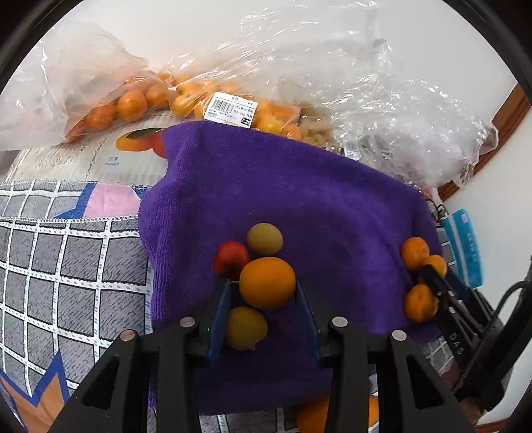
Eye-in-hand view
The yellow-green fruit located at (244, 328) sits 4 inches from the camera.
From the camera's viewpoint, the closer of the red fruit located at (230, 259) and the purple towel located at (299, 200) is the red fruit.
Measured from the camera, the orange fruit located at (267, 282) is 4 inches away.
